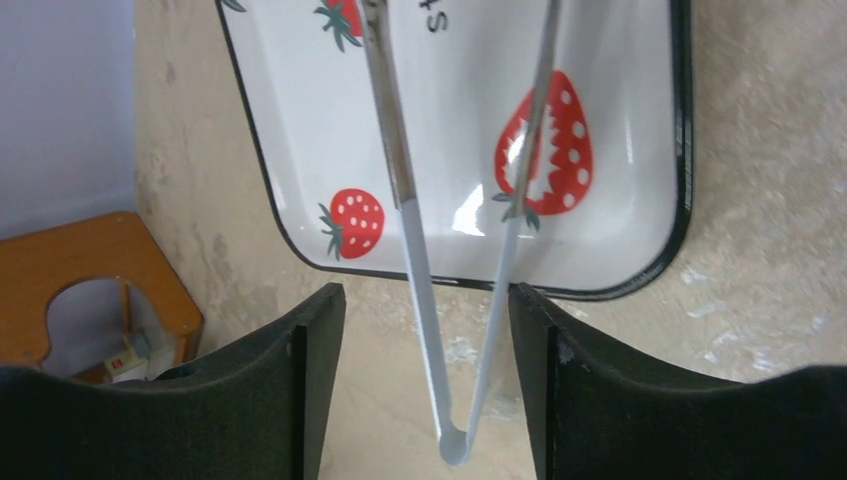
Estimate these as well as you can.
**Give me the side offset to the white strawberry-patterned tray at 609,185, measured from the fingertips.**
right by 7.3 centimetres

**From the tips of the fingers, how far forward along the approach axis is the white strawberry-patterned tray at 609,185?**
approximately 4.5 centimetres

